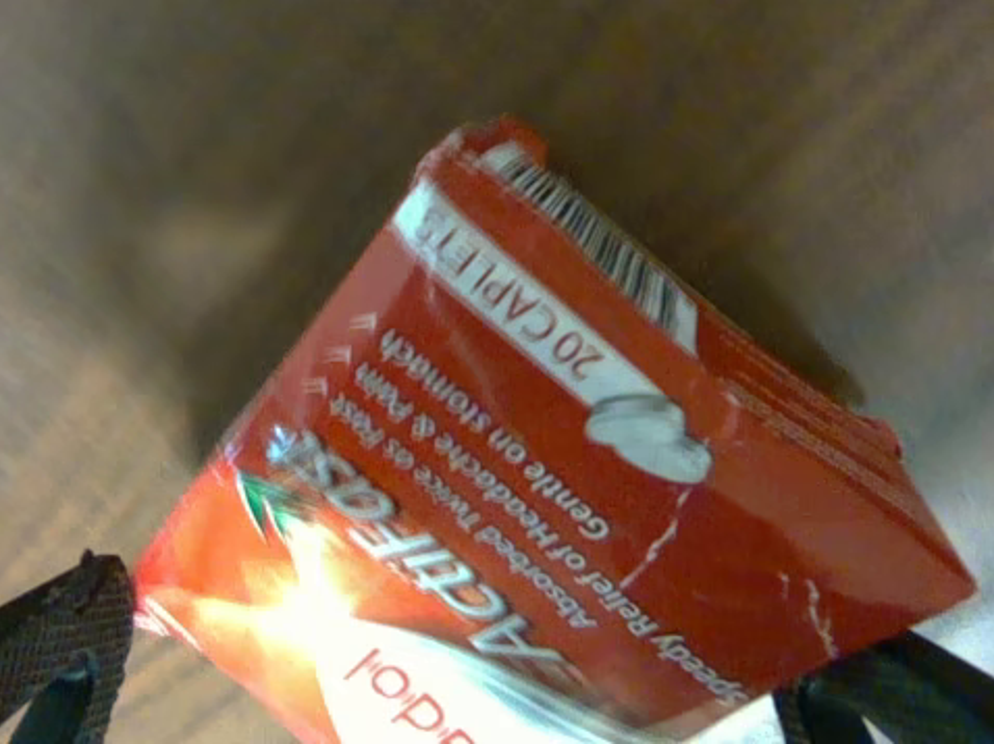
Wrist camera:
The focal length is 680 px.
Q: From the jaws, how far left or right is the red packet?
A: 1.1 cm to the right
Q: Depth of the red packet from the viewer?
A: 7.3 cm
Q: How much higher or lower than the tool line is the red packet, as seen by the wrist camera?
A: 2.5 cm up
